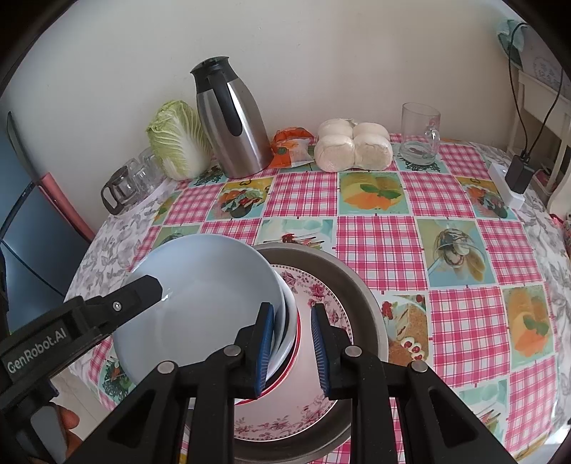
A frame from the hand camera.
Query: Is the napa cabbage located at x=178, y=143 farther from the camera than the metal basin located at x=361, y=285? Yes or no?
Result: Yes.
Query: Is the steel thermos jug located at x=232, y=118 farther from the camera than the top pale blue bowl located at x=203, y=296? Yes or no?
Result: Yes.
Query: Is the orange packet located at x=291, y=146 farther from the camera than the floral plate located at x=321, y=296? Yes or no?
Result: Yes.
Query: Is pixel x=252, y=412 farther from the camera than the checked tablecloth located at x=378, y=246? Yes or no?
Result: No.
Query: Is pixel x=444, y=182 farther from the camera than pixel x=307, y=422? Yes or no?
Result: Yes.
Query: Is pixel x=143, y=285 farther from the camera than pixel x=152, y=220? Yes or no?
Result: No.
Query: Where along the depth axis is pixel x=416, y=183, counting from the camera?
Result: 33.9 cm.
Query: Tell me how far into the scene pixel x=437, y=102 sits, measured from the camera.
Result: 39.7 cm.
